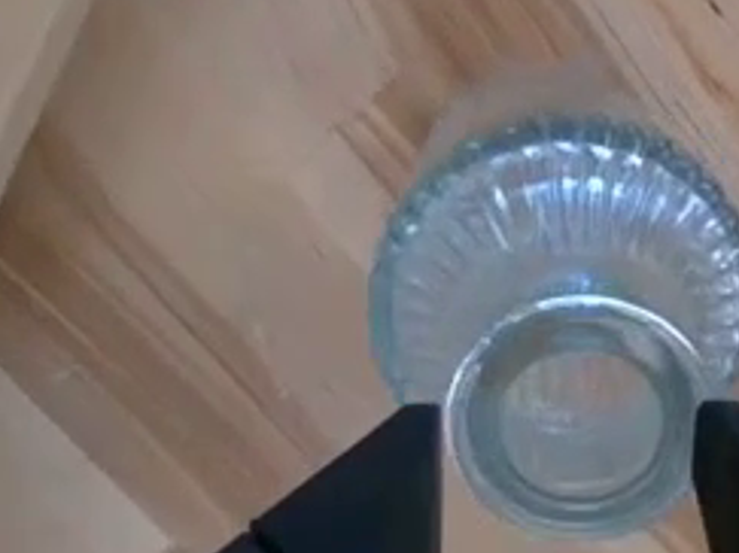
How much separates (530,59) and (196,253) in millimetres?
92

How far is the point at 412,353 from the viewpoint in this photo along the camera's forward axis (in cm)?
11.5

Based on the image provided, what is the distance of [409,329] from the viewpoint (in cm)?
11.5

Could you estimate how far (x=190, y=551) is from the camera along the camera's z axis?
0.891 feet

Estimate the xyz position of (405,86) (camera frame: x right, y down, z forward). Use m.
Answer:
(0.009, -0.043, 0.226)

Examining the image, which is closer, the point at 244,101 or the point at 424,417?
the point at 424,417

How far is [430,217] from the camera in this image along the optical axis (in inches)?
4.54

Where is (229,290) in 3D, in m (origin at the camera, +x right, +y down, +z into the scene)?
(-0.033, 0.003, 0.247)

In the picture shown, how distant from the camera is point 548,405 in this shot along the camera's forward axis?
0.342 ft

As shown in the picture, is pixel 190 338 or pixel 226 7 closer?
pixel 226 7

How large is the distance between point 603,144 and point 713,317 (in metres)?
0.02

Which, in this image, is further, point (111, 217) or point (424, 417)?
point (111, 217)

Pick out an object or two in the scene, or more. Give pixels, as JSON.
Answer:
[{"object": "clear vase", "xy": [564, 305]}]

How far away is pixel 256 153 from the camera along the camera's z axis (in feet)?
0.77

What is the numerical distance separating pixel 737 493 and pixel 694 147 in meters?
0.14

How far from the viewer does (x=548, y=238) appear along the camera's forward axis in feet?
0.36

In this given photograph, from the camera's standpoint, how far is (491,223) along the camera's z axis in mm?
112

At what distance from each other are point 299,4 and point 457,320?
0.433ft
